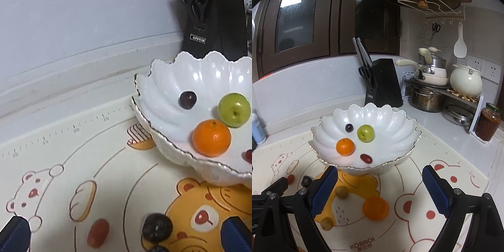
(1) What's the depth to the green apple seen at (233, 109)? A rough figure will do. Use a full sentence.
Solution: Looking through the camera, the green apple seen at (233, 109) is about 12 in away.
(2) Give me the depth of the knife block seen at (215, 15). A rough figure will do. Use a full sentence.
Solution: The range from the camera to the knife block seen at (215, 15) is 16 in.
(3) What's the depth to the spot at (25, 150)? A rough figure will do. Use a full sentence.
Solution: The spot at (25, 150) lies at roughly 13 in from the camera.
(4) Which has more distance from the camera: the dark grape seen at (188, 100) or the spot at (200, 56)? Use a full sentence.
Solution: Comparing the spot at (200, 56) with the dark grape seen at (188, 100), the object at greater depth is the spot at (200, 56).
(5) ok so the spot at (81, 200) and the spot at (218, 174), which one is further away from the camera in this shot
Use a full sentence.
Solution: As for the spot at (81, 200) and the spot at (218, 174), the farther away is the spot at (81, 200).
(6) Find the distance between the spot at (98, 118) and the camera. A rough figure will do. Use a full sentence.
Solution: The distance between the lens and the spot at (98, 118) is 14 in.
